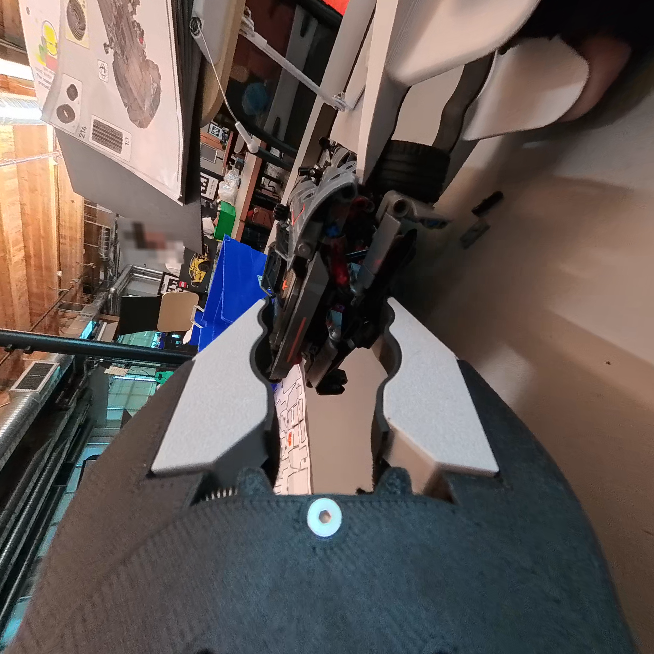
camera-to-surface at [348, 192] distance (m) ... 0.11
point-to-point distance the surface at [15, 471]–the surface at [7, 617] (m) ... 2.23
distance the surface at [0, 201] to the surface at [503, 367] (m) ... 5.58
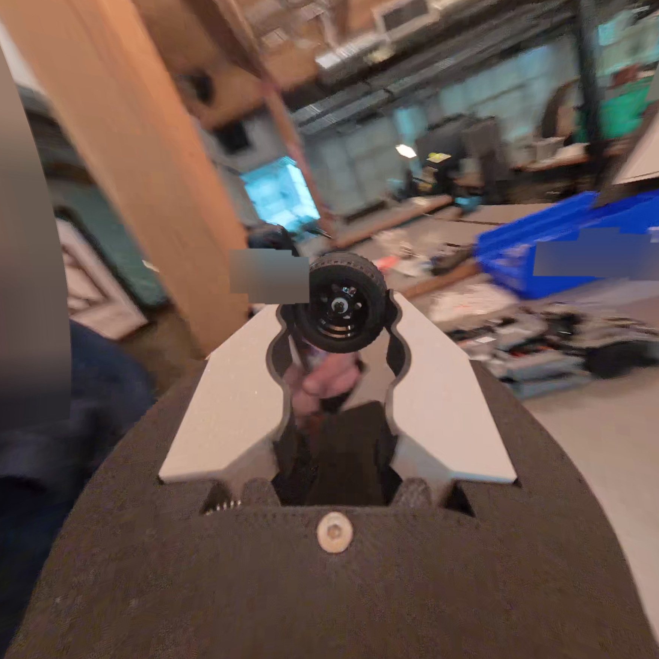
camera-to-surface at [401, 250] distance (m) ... 0.99
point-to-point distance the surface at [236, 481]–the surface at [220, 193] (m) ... 0.77
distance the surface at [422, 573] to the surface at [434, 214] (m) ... 2.01
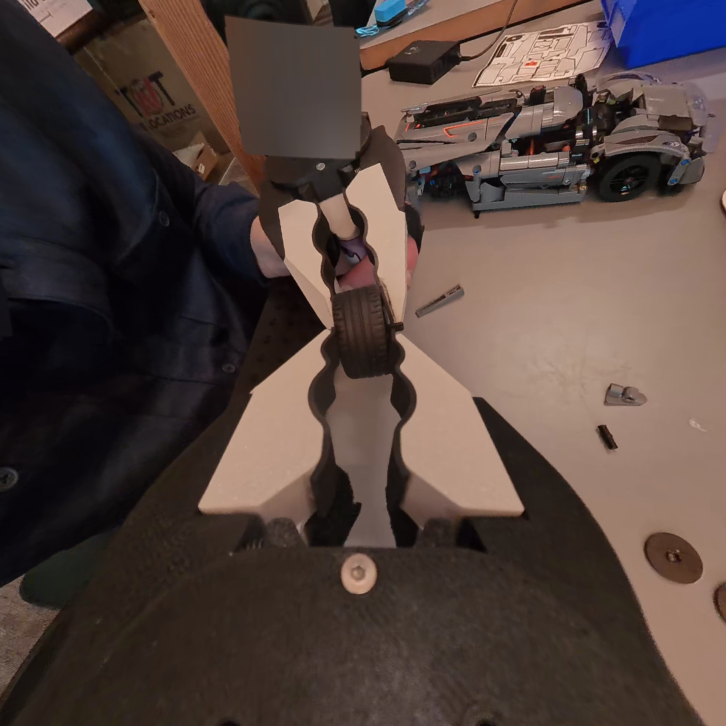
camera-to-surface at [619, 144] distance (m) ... 0.26
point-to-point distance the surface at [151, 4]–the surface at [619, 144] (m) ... 0.72
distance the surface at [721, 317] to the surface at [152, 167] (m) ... 0.48
